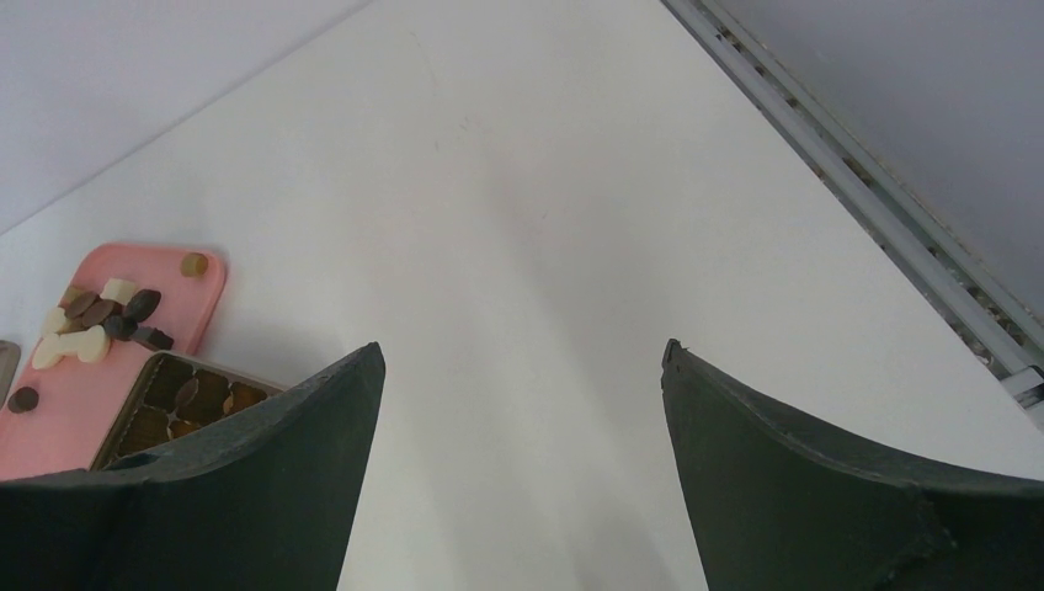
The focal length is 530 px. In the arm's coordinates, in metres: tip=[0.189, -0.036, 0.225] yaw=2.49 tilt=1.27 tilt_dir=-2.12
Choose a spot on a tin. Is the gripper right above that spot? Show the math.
Tin: at (185, 394)
Where the gripper would land: (627, 437)
Offset right in the picture ≈ -0.350 m
Offset up in the picture ≈ 0.040 m
Picture right, in the arm's axes = (cos(yaw), sin(yaw)) = (cos(2.49), sin(2.49)) = (-0.795, 0.606)
Picture up, in the arm's axes = (-sin(yaw), cos(yaw)) = (-0.606, -0.795)
Move = offset right · picture right + offset up · picture up = -0.350 · (-0.795, 0.606) + 0.040 · (-0.606, -0.795) = (0.254, -0.244) m
Target = tip + move = (0.189, -0.036) + (0.254, -0.244) = (0.443, -0.280) m
Length of the move = √(0.254² + (-0.244)²) = 0.352 m
Lined up (within 0.02 m)? 0.352 ≥ 0.02, so no
